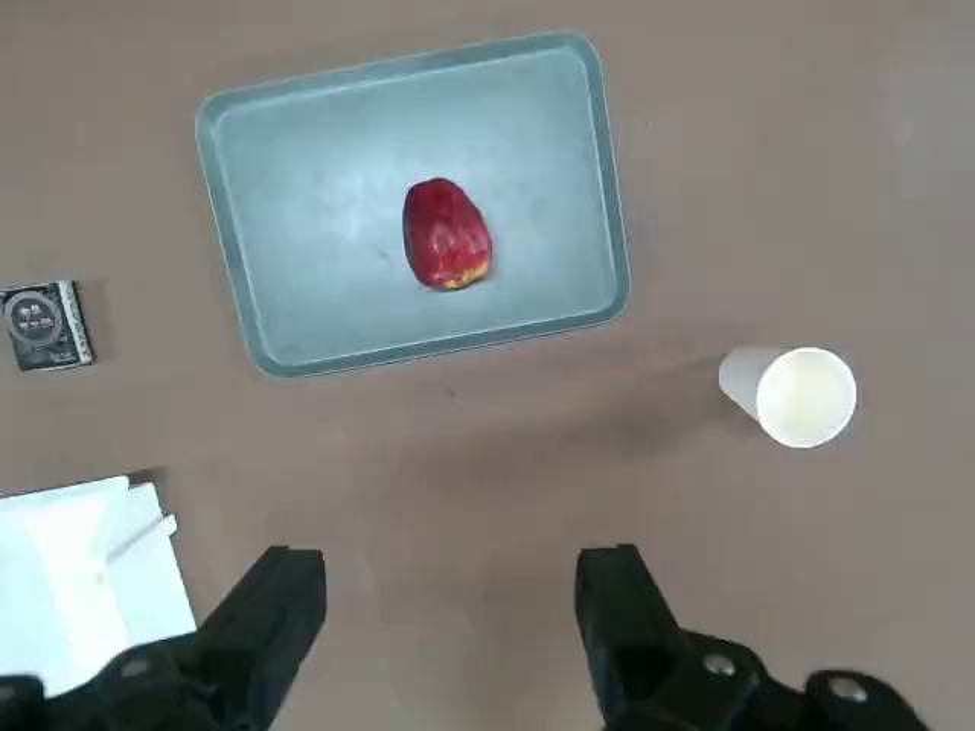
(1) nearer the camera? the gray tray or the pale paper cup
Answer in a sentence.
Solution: The pale paper cup is closer to the camera.
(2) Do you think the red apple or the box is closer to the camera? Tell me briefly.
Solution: Closer: the red apple
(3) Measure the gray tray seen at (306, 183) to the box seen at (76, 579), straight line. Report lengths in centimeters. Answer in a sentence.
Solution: It's about 43.8 cm.
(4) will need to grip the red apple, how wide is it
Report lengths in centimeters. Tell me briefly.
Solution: About 6.7 cm across.
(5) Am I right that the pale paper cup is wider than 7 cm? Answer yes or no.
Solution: Yes.
